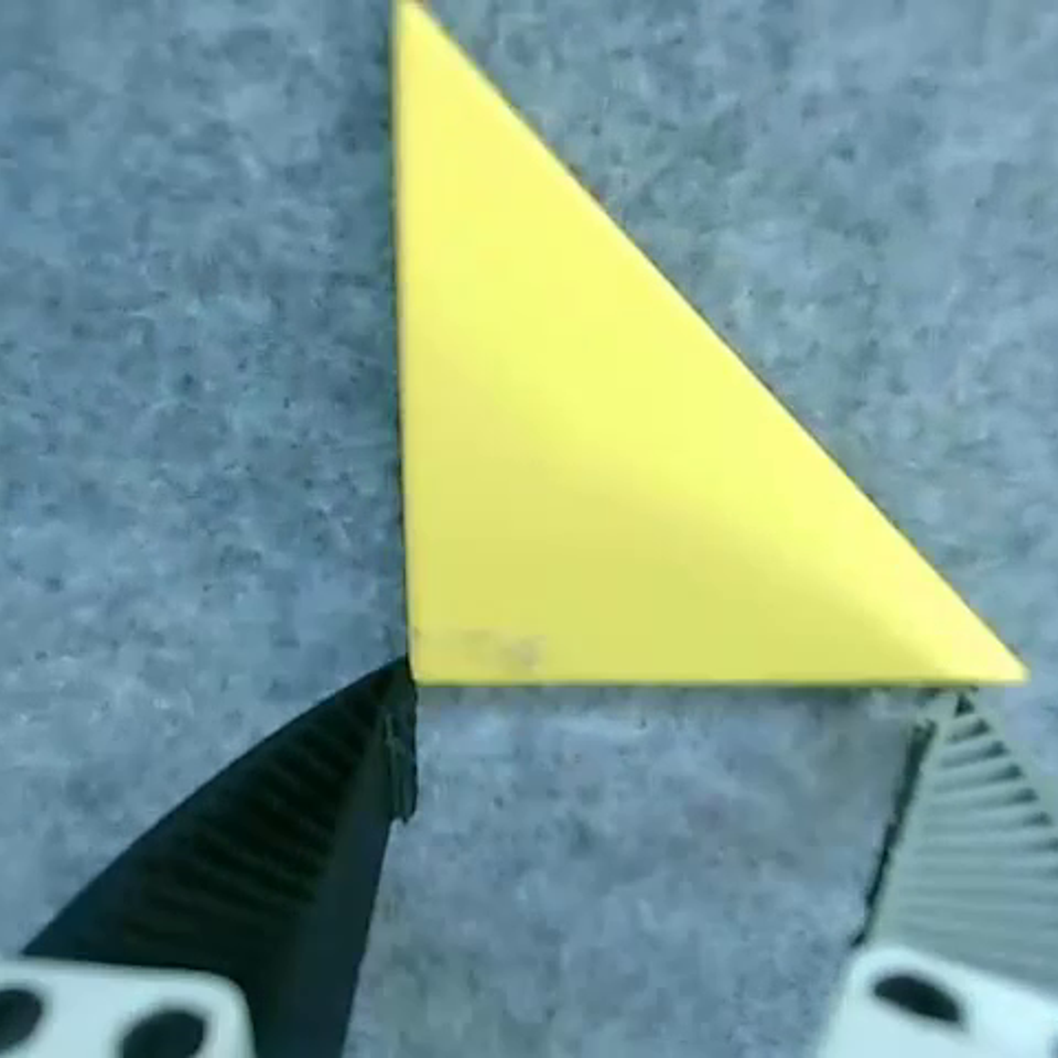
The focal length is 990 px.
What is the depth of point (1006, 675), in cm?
11.1
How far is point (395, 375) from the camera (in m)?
0.107
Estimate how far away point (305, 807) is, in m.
0.101
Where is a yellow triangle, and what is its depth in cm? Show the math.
Pixel: (624, 516)
Opposite edges: (410, 612), (713, 336)
Apparent size = √((713 - 410)² + (612 - 336)²) = 410 px
Actual size ≈ 4.3 cm
Distance = focal length × actual size / apparent size = 990 × 4.3 / 410 = 10.4 cm
